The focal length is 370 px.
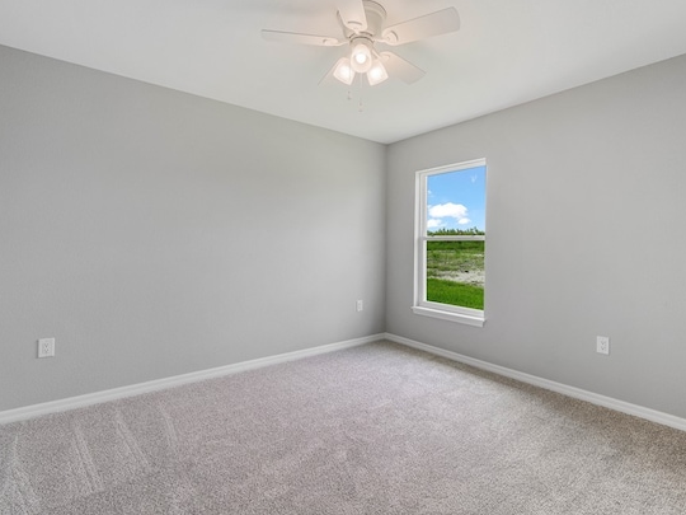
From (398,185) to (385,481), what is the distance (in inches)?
120

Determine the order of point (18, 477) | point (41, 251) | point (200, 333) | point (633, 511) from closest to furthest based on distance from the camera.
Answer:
point (633, 511) → point (18, 477) → point (41, 251) → point (200, 333)

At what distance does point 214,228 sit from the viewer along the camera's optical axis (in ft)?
10.4

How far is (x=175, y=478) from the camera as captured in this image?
1.87m

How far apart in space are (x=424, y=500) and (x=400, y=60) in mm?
2150

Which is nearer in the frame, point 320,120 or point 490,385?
point 490,385

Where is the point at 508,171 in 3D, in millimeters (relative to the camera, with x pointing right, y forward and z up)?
(1448, 3043, 753)

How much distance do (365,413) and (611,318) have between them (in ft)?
6.00

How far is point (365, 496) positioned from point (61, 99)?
301 centimetres

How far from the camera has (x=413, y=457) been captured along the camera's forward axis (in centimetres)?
198

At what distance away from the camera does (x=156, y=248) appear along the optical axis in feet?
9.55

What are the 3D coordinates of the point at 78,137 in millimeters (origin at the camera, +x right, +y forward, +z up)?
(-1793, 2592, 821)

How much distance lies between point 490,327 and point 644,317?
1160mm

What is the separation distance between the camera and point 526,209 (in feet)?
9.61

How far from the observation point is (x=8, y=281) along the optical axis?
2429 millimetres

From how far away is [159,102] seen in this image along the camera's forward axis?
113 inches

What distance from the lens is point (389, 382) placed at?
3015 millimetres

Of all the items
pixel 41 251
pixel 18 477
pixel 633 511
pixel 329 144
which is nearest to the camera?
pixel 633 511

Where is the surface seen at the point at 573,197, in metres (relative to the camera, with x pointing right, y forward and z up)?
(1.75, 2.63, 0.45)

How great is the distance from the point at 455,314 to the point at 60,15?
3.58 metres

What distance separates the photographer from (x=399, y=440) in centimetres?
214

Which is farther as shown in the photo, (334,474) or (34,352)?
(34,352)

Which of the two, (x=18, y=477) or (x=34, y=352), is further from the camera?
(x=34, y=352)
